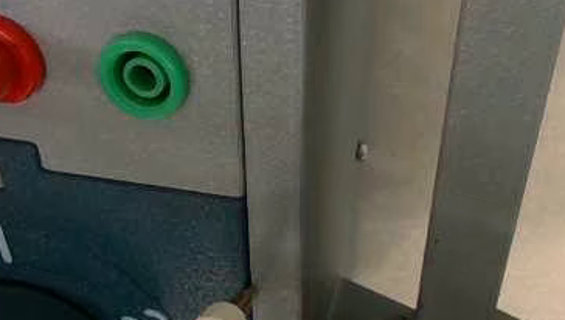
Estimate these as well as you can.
Input: Camera-to-point at (413,41) range in mm? No need to be exact.
Output: 183
Input: How far from the camera would you say the point at (291,199) is in mm? No need to be exact.
Output: 123
Input: Is the point at (81,275) nearer the camera than the point at (477,149), or is it the reverse?
Output: point at (477,149)
